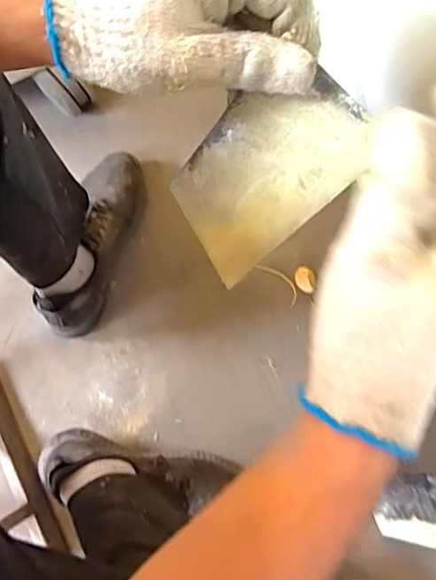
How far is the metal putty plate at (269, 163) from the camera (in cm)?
29.2
